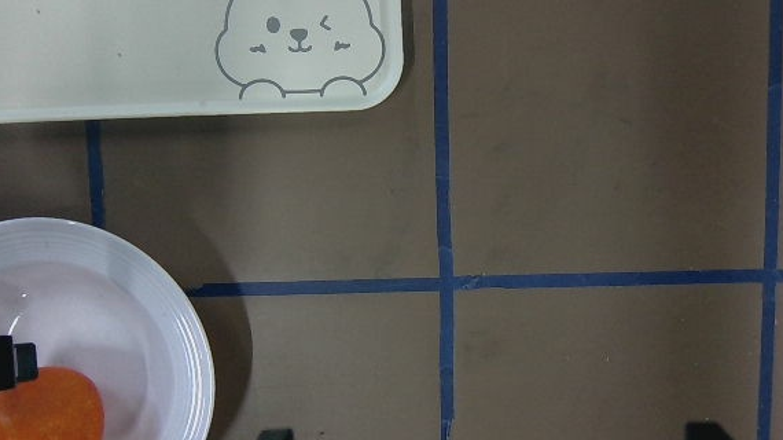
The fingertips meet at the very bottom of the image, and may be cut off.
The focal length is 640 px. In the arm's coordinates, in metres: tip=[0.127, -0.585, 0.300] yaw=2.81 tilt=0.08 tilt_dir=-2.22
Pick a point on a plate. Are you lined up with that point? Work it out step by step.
Plate: at (103, 312)
Where the gripper would land: (446, 272)
Offset right in the picture ≈ -0.243 m
Offset up in the picture ≈ -0.020 m
Picture right, in the arm's axes = (cos(yaw), sin(yaw)) = (cos(2.81), sin(2.81)) = (-0.946, 0.326)
Picture up, in the arm's axes = (-sin(yaw), cos(yaw)) = (-0.326, -0.946)
Move = offset right * picture right + offset up * picture up = -0.243 * (-0.946, 0.326) + (-0.020) * (-0.326, -0.946) = (0.236, -0.060) m
New position = tip + move = (0.127, -0.585) + (0.236, -0.060) = (0.363, -0.645) m
Distance to move = sqrt(0.236^2 + (-0.060)^2) = 0.244 m
Lined up (within 0.02 m)? 0.244 >= 0.02, so no
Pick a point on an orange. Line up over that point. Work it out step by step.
Orange: at (48, 418)
Where the gripper would land: (446, 272)
Offset right in the picture ≈ -0.259 m
Offset up in the picture ≈ -0.080 m
Picture right, in the arm's axes = (cos(yaw), sin(yaw)) = (cos(2.81), sin(2.81)) = (-0.946, 0.326)
Picture up, in the arm's axes = (-sin(yaw), cos(yaw)) = (-0.326, -0.946)
Move = offset right * picture right + offset up * picture up = -0.259 * (-0.946, 0.326) + (-0.080) * (-0.326, -0.946) = (0.271, -0.009) m
New position = tip + move = (0.127, -0.585) + (0.271, -0.009) = (0.398, -0.594) m
Distance to move = sqrt(0.271^2 + (-0.009)^2) = 0.271 m
Lined up before moving (within 0.02 m)? 0.271 >= 0.02, so no
